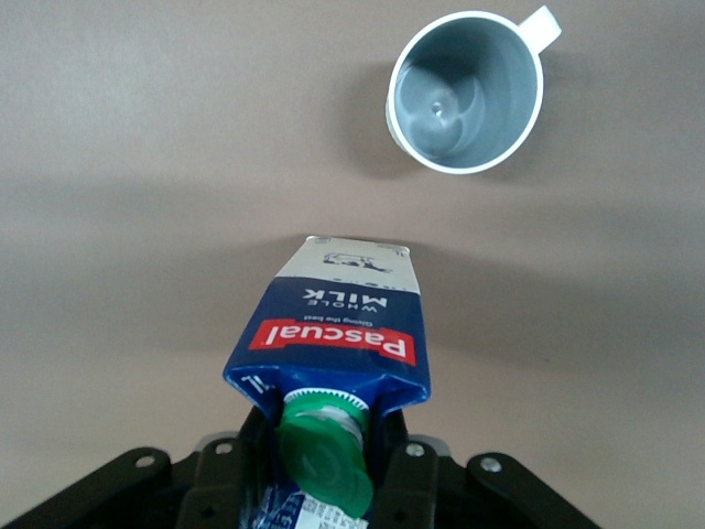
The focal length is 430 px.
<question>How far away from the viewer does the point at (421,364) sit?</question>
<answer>About 146 millimeters.</answer>
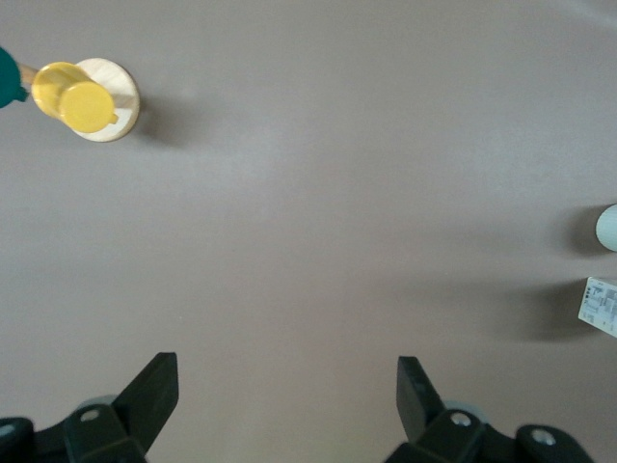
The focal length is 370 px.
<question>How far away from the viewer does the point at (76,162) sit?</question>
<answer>About 631 millimeters.</answer>
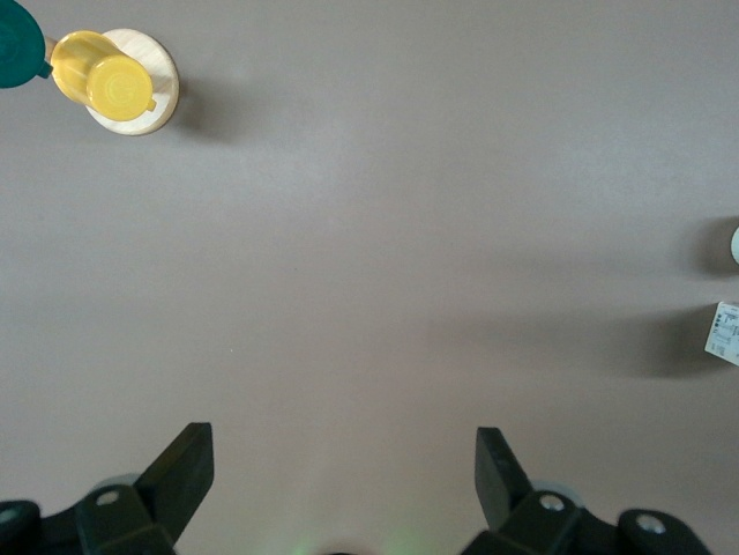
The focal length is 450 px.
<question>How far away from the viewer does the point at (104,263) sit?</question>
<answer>About 643 millimeters.</answer>
